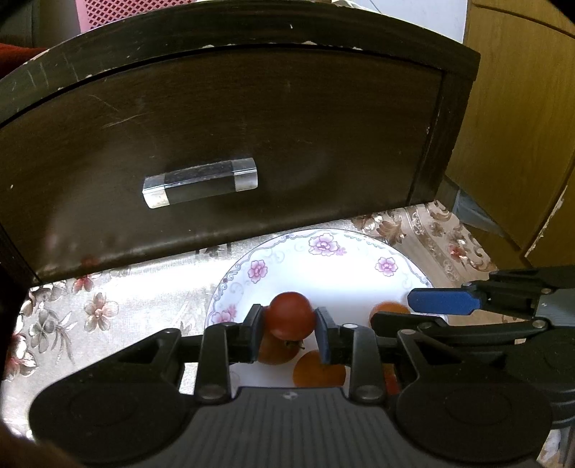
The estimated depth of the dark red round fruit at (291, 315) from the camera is 135 mm.
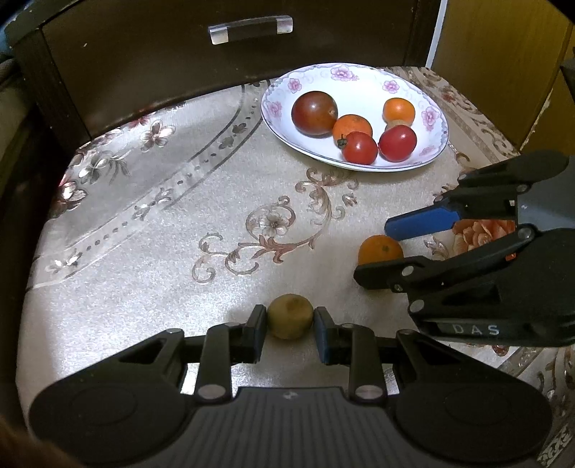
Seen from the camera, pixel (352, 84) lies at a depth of 261 mm.
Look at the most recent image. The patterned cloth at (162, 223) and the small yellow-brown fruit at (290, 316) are 131 mm apart.
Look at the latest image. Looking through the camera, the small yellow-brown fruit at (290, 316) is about 138 mm away.
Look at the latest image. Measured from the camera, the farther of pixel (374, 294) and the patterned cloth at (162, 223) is the patterned cloth at (162, 223).
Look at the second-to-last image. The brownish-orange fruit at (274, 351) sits 158 mm from the camera.
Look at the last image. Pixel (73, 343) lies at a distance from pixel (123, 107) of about 259 mm.
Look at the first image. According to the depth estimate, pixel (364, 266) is 228 mm from the camera.
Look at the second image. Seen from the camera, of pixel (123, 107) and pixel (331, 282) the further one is pixel (123, 107).
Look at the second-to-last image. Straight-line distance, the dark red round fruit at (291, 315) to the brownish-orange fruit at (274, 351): 39 mm.
